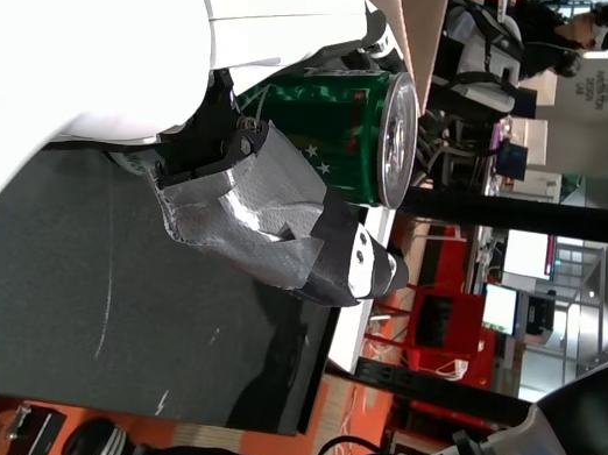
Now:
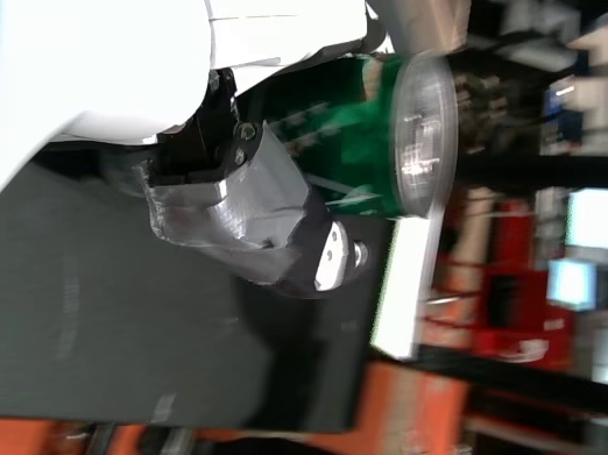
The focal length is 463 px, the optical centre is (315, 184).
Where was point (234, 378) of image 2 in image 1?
[216, 381]
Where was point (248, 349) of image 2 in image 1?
[230, 356]
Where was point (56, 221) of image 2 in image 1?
[103, 242]
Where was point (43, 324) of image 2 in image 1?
[86, 327]
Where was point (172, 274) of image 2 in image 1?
[180, 288]
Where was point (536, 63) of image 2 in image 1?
[486, 101]
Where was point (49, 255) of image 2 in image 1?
[95, 270]
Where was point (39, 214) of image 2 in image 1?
[92, 236]
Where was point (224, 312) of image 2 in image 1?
[215, 323]
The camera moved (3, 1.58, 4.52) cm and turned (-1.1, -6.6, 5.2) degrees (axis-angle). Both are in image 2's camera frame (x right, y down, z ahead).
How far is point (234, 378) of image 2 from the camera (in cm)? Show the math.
Same point in image 1: (216, 381)
Lens distortion: small
Corrected for the turn = (216, 381) rotated by (1.1, 6.6, -5.2) degrees = (288, 373)
Parallax in x = 288 − 234 = 54 px
Pixels from centre = 288 − 315 = -27 px
Depth = (focal length × move right − pixels from centre × move ahead) ÷ parallax = (463 × 3 − (-27) × 4.52) ÷ 54 = (1389 − (-122.04)) ÷ 54 = 1511.04 ÷ 54 = 28.0 cm
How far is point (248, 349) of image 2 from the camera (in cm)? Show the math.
Same point in image 1: (230, 356)
Lens distortion: small
Corrected for the turn = (230, 356) rotated by (1.1, 6.6, -5.2) degrees = (300, 348)
Parallax in x = 300 − 248 = 52 px
Pixels from centre = 300 − 315 = -15 px
Depth = (focal length × move right − pixels from centre × move ahead) ÷ parallax = (463 × 3 − (-15) × 4.52) ÷ 52 = (1389 − (-67.8)) ÷ 52 = 1456.8 ÷ 52 = 28.0 cm
